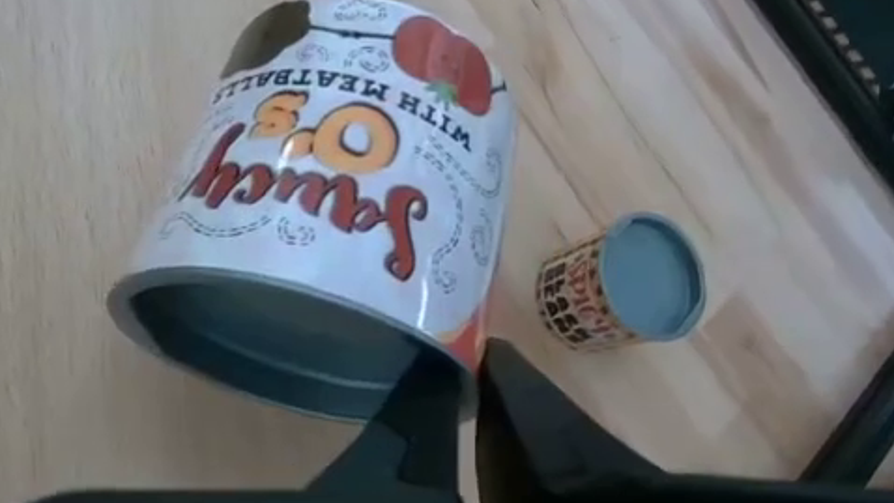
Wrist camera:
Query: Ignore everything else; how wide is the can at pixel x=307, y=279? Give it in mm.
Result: 58 mm
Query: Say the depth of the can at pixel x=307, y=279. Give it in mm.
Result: 86 mm
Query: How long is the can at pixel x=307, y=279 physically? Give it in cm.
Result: 8.9 cm
